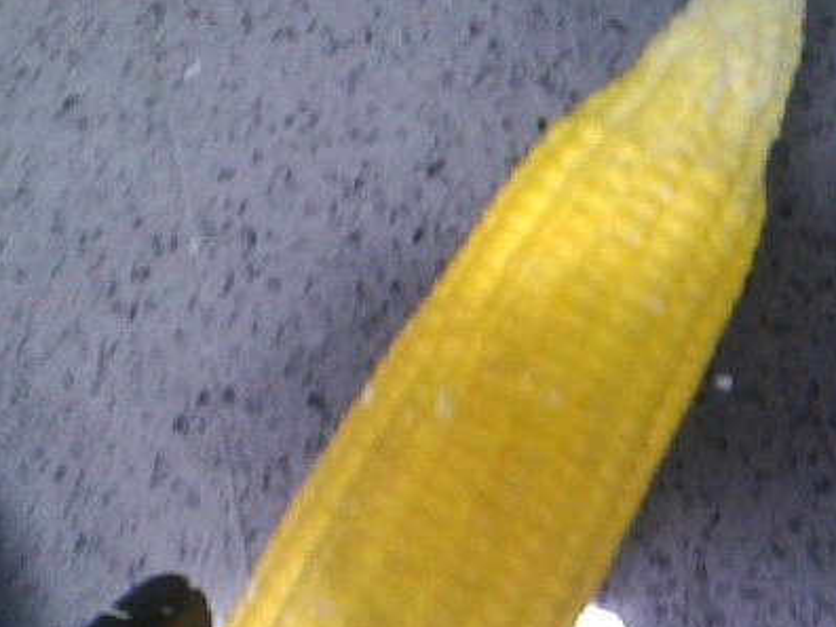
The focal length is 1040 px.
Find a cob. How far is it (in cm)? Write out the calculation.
Location: (511, 446)
Endpoints: (377, 373), (638, 507)
Apparent span = √((638 − 377)² + (507 − 373)²) = 293 px
True span ≈ 4.6 cm
Distance from the camera = focal length × true span ÷ apparent span = 1040 × 4.6 ÷ 293 = 16.3 cm
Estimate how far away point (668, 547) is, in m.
0.190
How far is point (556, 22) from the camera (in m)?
0.191
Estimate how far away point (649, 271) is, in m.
0.152
